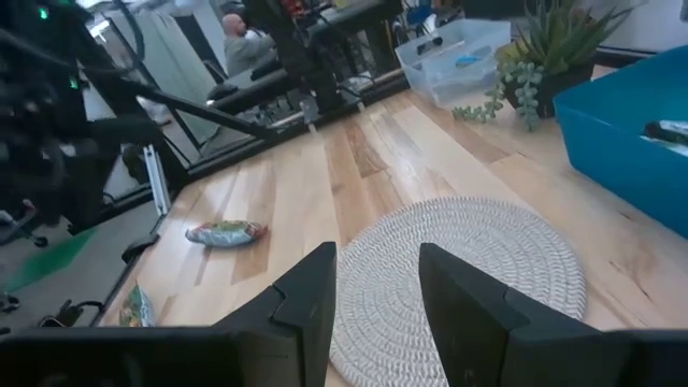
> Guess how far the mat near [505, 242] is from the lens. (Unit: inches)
The depth is 11 inches.
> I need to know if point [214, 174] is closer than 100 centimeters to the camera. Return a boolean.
true
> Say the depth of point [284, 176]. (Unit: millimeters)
I'd say 582 millimeters.
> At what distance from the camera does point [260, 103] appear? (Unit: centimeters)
I'd say 103 centimeters.
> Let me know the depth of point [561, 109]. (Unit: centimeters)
About 30 centimeters from the camera.
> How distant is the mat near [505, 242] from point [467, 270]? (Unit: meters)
Around 0.21 meters, point to point.
